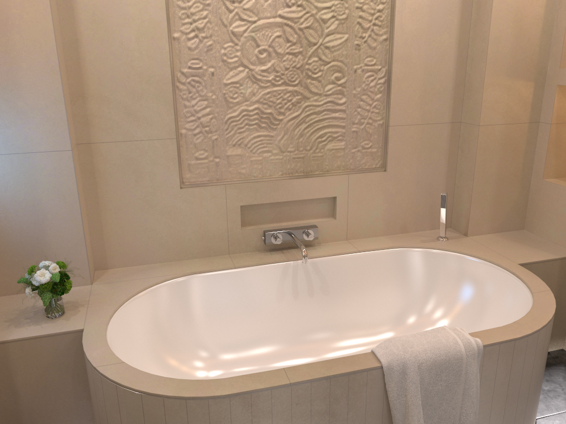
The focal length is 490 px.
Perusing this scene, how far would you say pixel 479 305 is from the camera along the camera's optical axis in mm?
2369

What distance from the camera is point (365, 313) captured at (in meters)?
2.48

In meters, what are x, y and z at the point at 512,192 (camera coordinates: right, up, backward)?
(1.25, 0.10, -2.66)

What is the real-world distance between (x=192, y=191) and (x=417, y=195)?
47.8 inches

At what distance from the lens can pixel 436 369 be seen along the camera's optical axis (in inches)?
62.8

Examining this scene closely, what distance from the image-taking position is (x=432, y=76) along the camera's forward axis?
249cm

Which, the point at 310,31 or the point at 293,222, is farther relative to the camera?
the point at 293,222

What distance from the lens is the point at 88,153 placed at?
2141mm

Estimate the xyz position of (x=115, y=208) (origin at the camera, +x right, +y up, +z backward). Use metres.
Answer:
(-0.77, 0.01, -2.24)

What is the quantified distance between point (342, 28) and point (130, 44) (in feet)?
3.19

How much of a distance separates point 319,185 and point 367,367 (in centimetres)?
113

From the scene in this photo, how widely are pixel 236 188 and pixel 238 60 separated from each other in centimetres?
59

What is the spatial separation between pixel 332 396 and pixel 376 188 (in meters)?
1.30

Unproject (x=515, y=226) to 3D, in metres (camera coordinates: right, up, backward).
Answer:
(1.30, -0.08, -2.73)

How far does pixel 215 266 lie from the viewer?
2333 millimetres

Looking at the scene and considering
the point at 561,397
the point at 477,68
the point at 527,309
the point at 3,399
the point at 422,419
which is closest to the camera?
the point at 422,419

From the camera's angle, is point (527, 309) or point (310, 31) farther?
point (310, 31)

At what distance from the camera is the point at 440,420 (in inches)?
65.7

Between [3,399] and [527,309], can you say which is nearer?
[3,399]

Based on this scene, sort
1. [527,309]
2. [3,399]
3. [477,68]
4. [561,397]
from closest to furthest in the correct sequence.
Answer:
[3,399] < [527,309] < [561,397] < [477,68]

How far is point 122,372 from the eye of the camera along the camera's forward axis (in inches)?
61.4

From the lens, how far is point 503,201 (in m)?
2.66

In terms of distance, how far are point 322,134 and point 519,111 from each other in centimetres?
103
